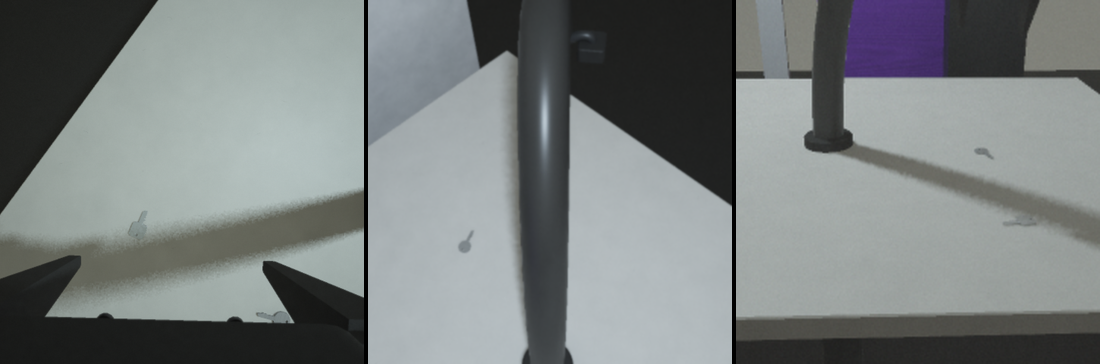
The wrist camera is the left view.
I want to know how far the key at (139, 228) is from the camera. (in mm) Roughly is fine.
377
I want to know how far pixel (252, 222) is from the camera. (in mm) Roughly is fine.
383
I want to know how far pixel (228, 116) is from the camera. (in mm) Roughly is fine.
383
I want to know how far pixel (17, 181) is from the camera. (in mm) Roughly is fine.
1145
